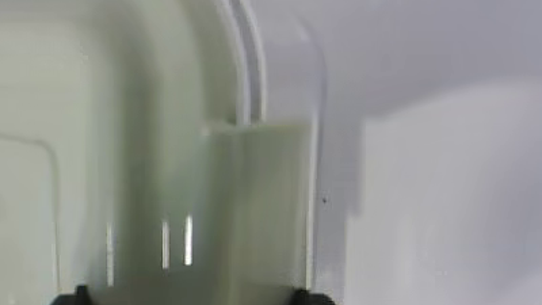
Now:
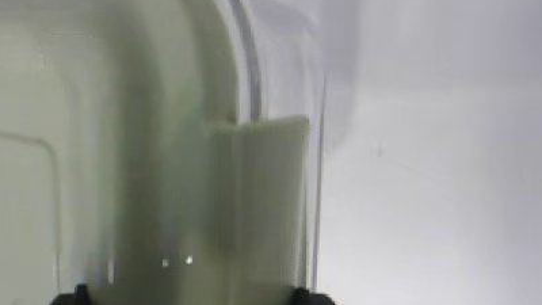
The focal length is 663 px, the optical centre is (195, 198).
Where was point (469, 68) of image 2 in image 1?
[439, 111]
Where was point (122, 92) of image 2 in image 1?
moved
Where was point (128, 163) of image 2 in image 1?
moved
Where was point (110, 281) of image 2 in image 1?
moved
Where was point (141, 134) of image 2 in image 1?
moved
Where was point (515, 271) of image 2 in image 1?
out of view
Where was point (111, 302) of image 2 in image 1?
moved
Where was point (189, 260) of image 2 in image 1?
moved
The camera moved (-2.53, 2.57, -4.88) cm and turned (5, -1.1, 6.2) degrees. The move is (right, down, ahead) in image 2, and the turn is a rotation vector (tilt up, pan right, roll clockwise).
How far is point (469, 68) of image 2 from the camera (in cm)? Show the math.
In image 1: (439, 111)
Lens distortion: small
With the camera's turn undone = (439, 111) rotated by (-5, 1.1, -6.2) degrees = (443, 142)
Parallax in y = 142 − 68 = 74 px
Pixels from centre = 142 − 198 = -56 px
Depth = (focal length × move down − pixels from centre × move ahead) / parallax = (663 × 2.57 − (-56) × (-4.88)) / 74 = (1703.91 − 273.28) / 74 = 1430.63 / 74 = 19.3 cm
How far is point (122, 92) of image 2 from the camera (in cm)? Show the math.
In image 1: it moved, so can't triangulate
Estimated depth ≈ 9.5 cm
